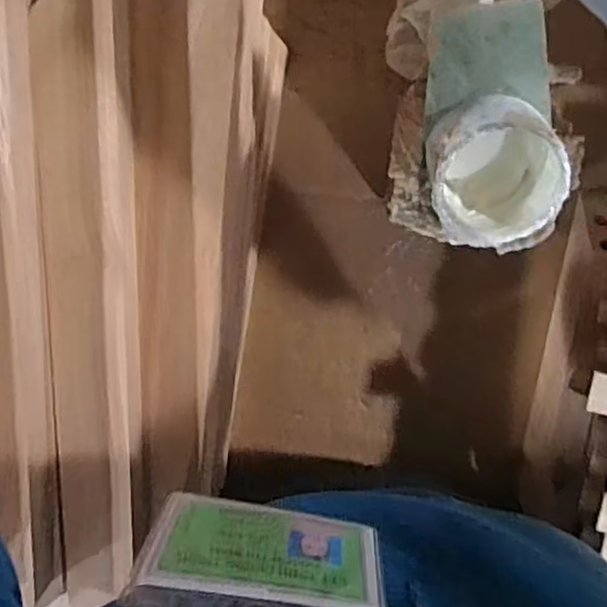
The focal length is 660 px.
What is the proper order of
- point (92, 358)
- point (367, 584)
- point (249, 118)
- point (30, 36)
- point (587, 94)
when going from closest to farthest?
point (367, 584), point (30, 36), point (92, 358), point (249, 118), point (587, 94)

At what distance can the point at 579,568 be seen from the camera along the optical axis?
30.0cm

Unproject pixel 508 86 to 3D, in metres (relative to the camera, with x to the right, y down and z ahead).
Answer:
(0.129, -0.137, 0.406)

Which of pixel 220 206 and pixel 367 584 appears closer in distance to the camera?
pixel 367 584

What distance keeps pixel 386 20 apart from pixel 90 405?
400 millimetres

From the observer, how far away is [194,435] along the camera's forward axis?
47.3 centimetres

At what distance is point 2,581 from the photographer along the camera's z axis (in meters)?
0.25

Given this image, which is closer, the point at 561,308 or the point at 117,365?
the point at 117,365

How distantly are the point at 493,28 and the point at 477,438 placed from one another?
396mm

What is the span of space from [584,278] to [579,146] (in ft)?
0.54

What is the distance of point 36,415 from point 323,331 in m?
0.27

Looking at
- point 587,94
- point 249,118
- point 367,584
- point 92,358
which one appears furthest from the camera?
point 587,94

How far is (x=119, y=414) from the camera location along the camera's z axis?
44.4 centimetres

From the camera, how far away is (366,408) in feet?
2.10

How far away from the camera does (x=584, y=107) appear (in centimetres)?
56.5

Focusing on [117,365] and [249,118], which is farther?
[249,118]

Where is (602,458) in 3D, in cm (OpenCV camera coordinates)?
(22.9, 11.8, 52.1)

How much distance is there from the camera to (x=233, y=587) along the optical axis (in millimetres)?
267

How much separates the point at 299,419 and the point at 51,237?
31.6 cm

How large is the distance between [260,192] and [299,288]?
0.318ft

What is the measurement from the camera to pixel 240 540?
29.7 centimetres

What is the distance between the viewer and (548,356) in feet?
2.00

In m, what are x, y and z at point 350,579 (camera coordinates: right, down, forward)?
(0.019, 0.113, 0.283)
